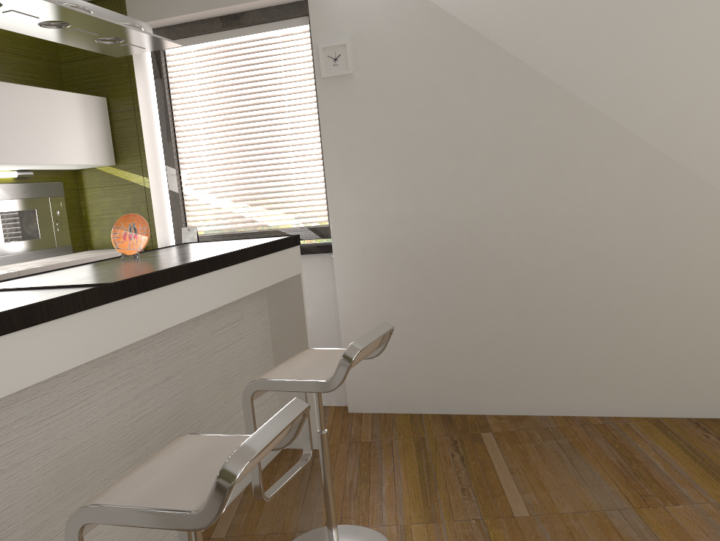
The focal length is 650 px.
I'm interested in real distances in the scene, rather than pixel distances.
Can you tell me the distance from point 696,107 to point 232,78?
2.68 meters

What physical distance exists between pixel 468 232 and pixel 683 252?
1.08 meters

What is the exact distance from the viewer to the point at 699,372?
10.9 feet

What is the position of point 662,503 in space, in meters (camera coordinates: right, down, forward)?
(1.19, 0.92, 2.57)

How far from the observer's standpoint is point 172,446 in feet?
5.40

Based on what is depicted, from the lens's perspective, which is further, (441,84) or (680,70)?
(441,84)

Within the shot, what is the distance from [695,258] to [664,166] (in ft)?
1.59

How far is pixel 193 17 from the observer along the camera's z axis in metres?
4.05

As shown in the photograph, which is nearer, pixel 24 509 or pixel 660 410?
pixel 24 509

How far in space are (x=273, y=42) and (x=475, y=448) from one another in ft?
8.79

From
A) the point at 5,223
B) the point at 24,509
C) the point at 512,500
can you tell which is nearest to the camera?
the point at 24,509

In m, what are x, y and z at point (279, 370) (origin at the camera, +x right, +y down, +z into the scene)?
(-0.28, 0.35, 2.26)

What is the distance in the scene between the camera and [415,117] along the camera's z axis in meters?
3.55

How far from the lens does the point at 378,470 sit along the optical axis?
10.2ft

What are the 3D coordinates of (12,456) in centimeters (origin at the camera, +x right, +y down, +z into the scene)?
(-96, 51, 178)

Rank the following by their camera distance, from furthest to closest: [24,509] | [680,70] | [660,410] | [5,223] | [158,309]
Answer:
[5,223], [660,410], [680,70], [158,309], [24,509]

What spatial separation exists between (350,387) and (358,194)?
1149mm

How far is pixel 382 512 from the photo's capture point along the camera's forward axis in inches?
107

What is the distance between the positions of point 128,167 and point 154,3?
1034 millimetres

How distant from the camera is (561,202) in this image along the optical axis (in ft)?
11.2

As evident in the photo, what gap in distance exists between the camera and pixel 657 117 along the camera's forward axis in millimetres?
3217

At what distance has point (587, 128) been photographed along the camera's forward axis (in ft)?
10.9
